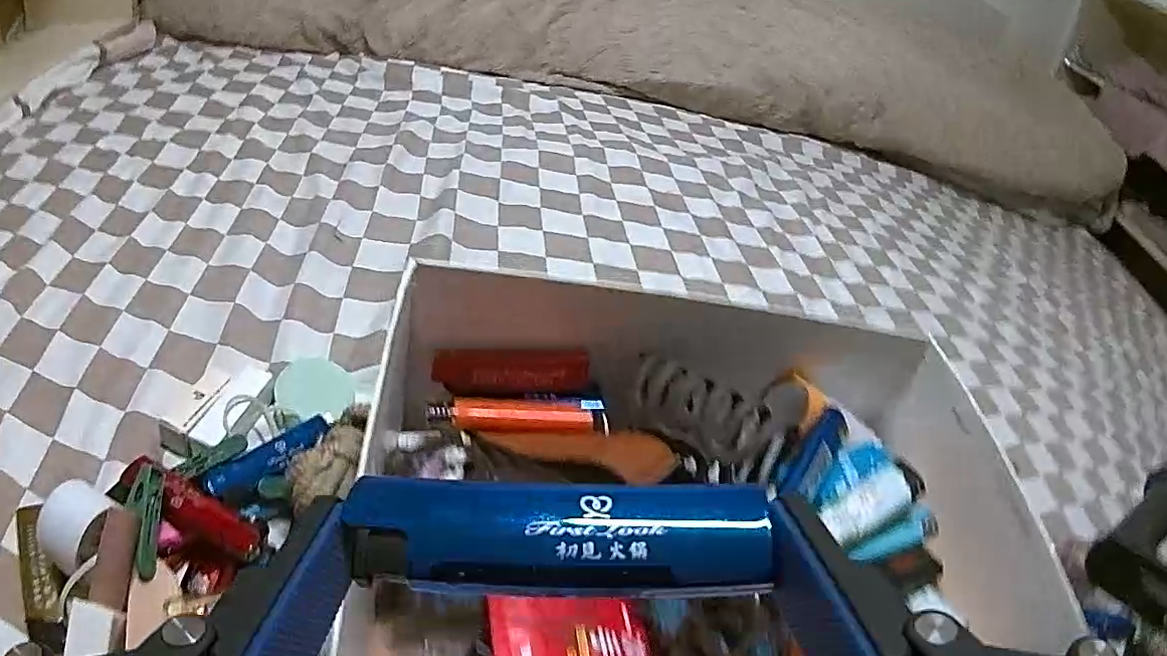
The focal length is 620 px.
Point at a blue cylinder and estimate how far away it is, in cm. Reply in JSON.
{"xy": [559, 533], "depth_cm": 10.1}
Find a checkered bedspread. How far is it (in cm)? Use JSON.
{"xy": [156, 213], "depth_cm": 42.9}
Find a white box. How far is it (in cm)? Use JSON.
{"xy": [659, 305], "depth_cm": 30.1}
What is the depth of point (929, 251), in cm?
71.0
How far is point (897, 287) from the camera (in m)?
0.610
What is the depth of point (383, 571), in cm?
10.0
